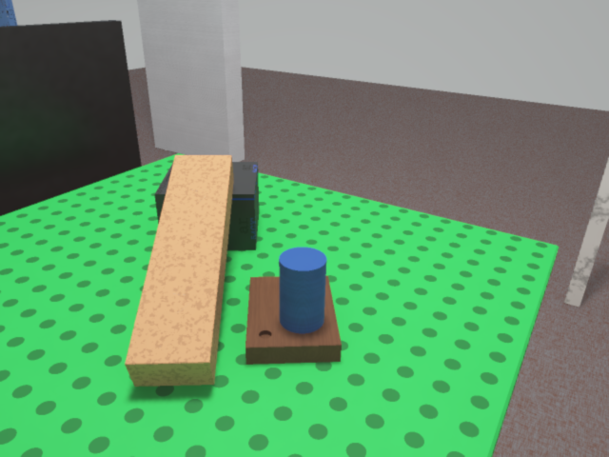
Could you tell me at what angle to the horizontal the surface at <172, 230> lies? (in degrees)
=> 19
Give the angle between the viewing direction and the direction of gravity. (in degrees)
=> 63
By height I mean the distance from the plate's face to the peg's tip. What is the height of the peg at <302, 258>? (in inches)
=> 2.2
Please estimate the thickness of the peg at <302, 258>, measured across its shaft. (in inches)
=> 1.4
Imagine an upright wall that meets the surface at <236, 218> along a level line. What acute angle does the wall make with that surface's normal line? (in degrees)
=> 90
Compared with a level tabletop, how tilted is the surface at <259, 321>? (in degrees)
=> 0
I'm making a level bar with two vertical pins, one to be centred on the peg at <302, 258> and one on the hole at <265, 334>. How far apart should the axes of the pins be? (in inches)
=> 1.3
